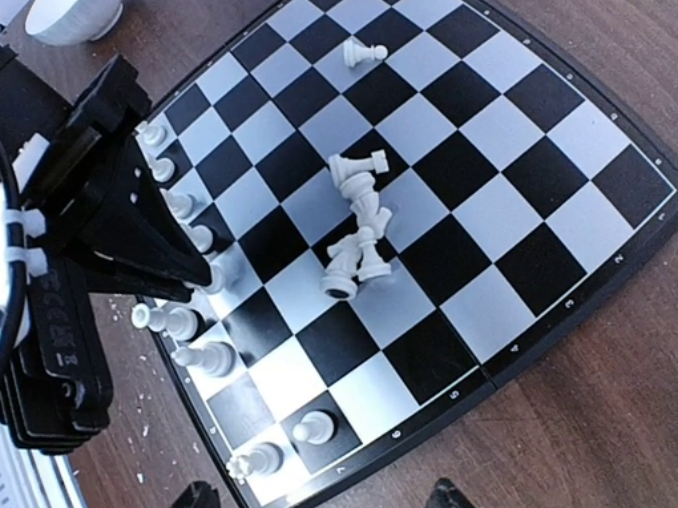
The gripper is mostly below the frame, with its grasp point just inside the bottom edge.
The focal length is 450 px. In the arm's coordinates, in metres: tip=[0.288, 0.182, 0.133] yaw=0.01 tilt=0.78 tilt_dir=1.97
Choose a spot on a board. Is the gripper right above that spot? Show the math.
Board: at (532, 192)
Going straight down, the gripper lands at: (403, 447)
Error right in the image ~ 0.069 m
Error up in the image ~ 0.111 m
Image right, in the arm's axes = (cos(yaw), sin(yaw)) = (cos(0.01), sin(0.01)) = (1.000, 0.010)
Image up, in the arm's axes = (-sin(yaw), cos(yaw)) = (-0.010, 1.000)
Move = error right * image right + error up * image up = 0.069 * (1.000, 0.010) + 0.111 * (-0.010, 1.000) = (0.068, 0.112) m
Target = tip + move = (0.288, 0.182) + (0.068, 0.112) = (0.356, 0.294) m
Length of the move = sqrt(0.068**2 + 0.112**2) = 0.131 m
Lined up (within 0.02 m)? 0.131 >= 0.02, so no
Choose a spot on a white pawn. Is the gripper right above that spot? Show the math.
White pawn: at (356, 52)
Going straight down, the gripper lands at: (403, 447)
Error right in the image ~ -0.008 m
Error up in the image ~ 0.205 m
Image right, in the arm's axes = (cos(yaw), sin(yaw)) = (cos(0.01), sin(0.01)) = (1.000, 0.010)
Image up, in the arm's axes = (-sin(yaw), cos(yaw)) = (-0.010, 1.000)
Move = error right * image right + error up * image up = -0.008 * (1.000, 0.010) + 0.205 * (-0.010, 1.000) = (-0.010, 0.205) m
Target = tip + move = (0.288, 0.182) + (-0.010, 0.205) = (0.278, 0.387) m
Length of the move = sqrt((-0.010)**2 + 0.205**2) = 0.205 m
Lined up (within 0.02 m)? 0.205 >= 0.02, so no
